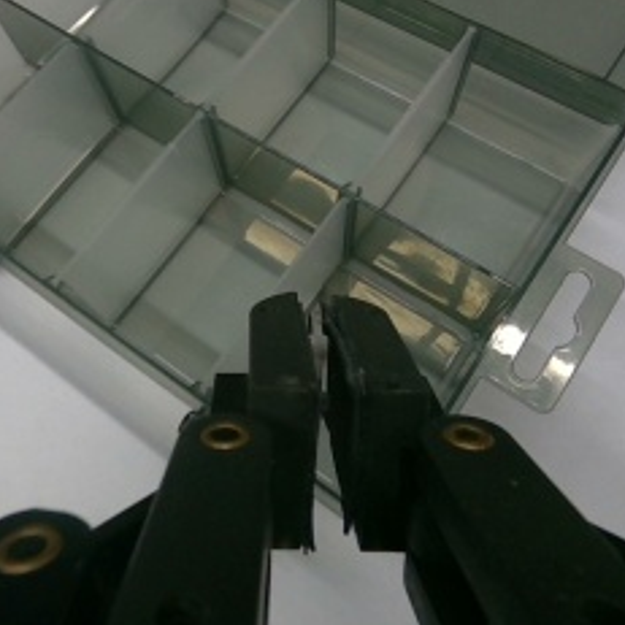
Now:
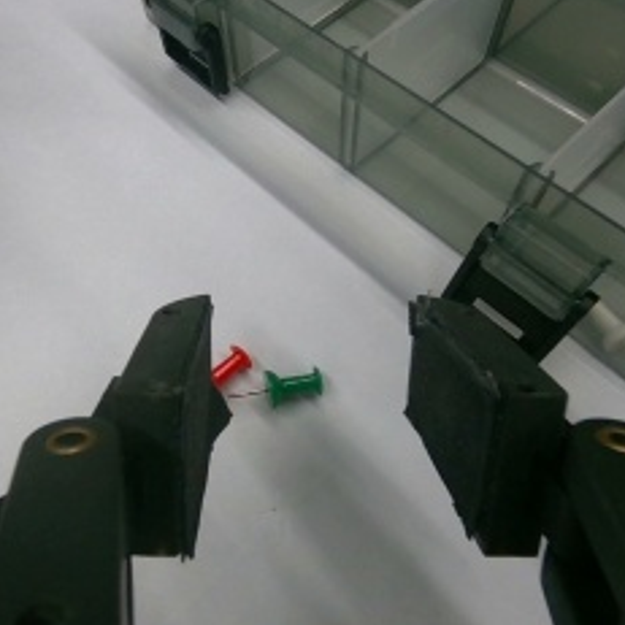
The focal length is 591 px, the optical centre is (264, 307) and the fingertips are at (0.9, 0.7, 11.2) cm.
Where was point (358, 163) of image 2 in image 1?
[116, 320]
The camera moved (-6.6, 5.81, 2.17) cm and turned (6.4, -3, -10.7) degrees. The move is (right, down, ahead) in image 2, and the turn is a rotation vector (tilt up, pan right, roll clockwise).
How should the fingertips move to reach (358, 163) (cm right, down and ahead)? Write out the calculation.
In image 1: (116, 320)
Lens distortion: small
Corrected for the turn = (116, 320) rotated by (-6.4, 3, 10.7) degrees = (142, 361)
Shift in x = 142 − 358 = -216 px
Pixels from centre = 142 − 264 = -122 px
Depth = (focal length × move right − pixels from centre × move ahead) ÷ shift = (591 × (-6.6) − (-122) × 2.17) ÷ (-216) = (-3900.6 − (-264.74)) ÷ (-216) = -3635.86 ÷ (-216) = 16.8 cm
Right of the camera = (x − centre x) × depth ÷ focal length = (358 − 264) × 16.8 ÷ 591 = 2.7 cm
Down from the camera = (y − centre y) × depth ÷ focal length = (163 − 307) × 16.8 ÷ 591 = -4.1 cm
From the fingertips = (right, down, depth) − fingertips = (2.7, -4.1, 16.8) − (0.9, 0.7, 11.2) = (1.8, -4.8, 5.6) cm
Between the fingers? no
